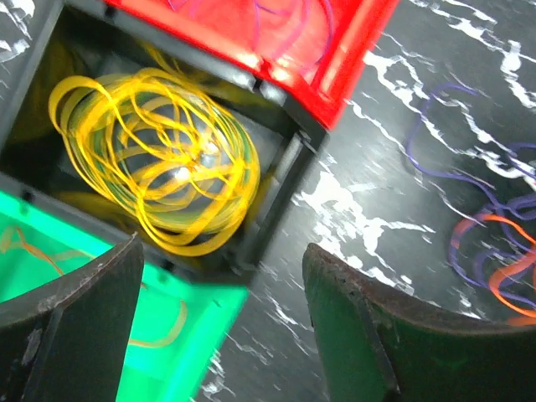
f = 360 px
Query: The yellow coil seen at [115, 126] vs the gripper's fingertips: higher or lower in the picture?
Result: higher
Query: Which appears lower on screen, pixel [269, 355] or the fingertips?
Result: pixel [269, 355]
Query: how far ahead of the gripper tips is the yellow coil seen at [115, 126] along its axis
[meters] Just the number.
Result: 0.132
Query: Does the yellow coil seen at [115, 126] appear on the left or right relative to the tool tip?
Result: left
